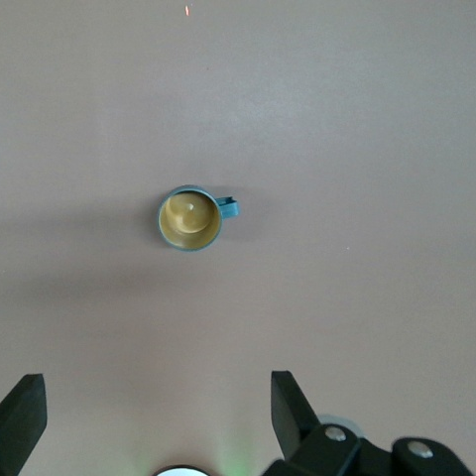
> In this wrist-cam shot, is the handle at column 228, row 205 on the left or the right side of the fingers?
Right
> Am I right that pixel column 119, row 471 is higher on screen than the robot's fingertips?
No
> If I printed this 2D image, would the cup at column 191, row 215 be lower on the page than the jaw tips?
No
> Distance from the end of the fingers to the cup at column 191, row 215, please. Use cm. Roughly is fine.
Around 42 centimetres
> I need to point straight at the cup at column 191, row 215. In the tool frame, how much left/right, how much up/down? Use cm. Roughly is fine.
Right by 3 centimetres and up by 5 centimetres
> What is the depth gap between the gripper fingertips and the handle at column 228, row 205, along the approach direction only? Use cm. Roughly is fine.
Around 38 centimetres
